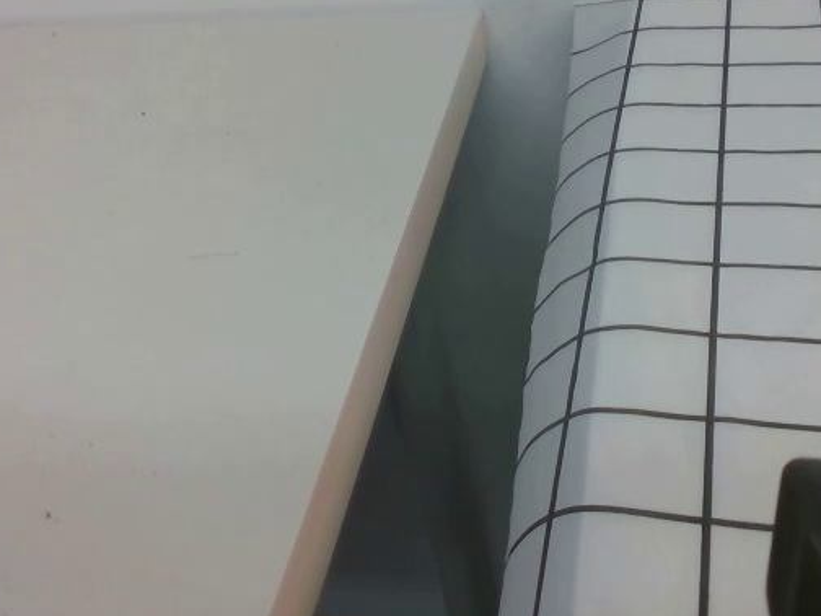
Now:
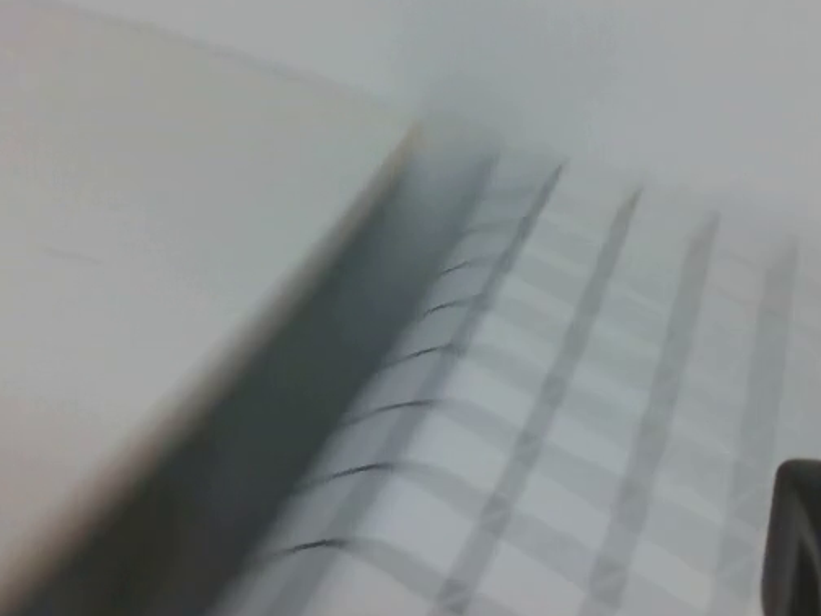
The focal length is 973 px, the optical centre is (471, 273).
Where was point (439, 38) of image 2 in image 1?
out of view
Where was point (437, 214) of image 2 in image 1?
[536, 86]
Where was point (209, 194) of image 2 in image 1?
[309, 142]
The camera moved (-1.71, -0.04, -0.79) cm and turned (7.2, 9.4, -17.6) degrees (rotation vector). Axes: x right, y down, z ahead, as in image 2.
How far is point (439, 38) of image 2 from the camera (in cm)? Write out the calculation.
Match in image 1: out of view, so can't triangulate
Depth ≈ 64.5 cm
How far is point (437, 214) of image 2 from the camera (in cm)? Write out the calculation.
Match in image 1: (536, 86)
Lens distortion: small
With the camera's turn undone = (536, 86) rotated by (-7.2, -9.4, 17.6) degrees = (413, 213)
Parallax in x = 413 - 437 = -24 px
Pixels from centre = 413 - 471 = -58 px
Depth = (focal length * move right - pixels from centre * move ahead) / parallax = (973 * (-1.71) - (-58) * (-0.79)) / (-24) = (-1663.83 - 45.82) / (-24) = -1709.65 / (-24) = 71.2 cm
